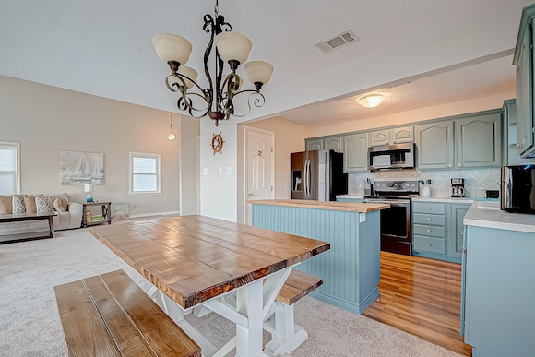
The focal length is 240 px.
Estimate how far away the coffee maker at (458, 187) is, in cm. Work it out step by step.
Edges: (457, 177), (457, 197)
Physical size ≈ 31.5 cm
Apparent size = 197 − 177 = 20 px
Depth = focal length × physical size / apparent size = 240 × 31.5 / 20 = 378.0 cm
